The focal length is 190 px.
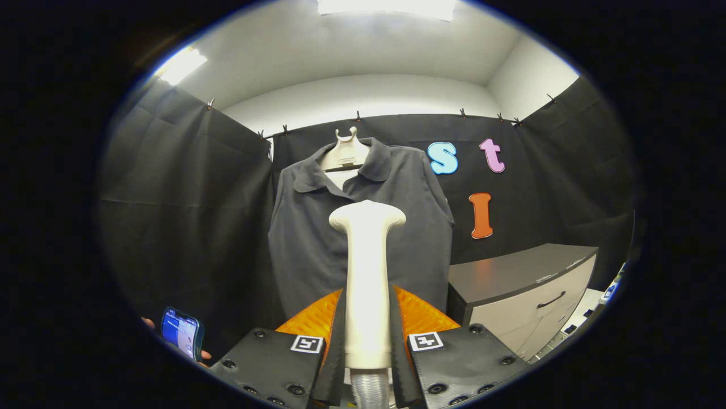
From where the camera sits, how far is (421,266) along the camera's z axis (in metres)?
0.393

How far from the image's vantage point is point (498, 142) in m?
1.155

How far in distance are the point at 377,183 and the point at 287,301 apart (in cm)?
40.6

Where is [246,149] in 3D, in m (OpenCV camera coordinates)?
(-0.823, -0.481, 0.993)

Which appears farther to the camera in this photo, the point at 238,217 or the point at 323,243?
the point at 238,217

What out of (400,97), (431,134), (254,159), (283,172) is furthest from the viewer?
(400,97)

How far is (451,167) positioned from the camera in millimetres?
1167

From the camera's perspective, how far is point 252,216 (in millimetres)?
949

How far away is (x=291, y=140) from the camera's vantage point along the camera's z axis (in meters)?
1.311

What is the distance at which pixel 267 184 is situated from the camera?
3.978 ft

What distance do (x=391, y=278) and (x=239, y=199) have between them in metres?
0.929

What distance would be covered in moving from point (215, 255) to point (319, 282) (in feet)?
1.945

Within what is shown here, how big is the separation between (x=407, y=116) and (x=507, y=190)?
1012mm

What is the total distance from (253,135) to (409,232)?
53.97 inches

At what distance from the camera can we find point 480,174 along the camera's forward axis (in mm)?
1141

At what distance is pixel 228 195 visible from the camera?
77.2 centimetres

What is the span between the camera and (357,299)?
0.368ft

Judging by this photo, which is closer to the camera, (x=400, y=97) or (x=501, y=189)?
(x=501, y=189)

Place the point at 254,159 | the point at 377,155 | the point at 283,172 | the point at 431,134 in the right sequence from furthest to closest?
the point at 431,134 > the point at 254,159 > the point at 283,172 > the point at 377,155

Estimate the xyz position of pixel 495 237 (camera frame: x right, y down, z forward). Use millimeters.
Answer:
(890, 207, 1075)

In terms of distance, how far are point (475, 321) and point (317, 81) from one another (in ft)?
8.896

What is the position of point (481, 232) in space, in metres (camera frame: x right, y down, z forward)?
(0.767, 0.157, 1.094)

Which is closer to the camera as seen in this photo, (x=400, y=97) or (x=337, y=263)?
(x=337, y=263)
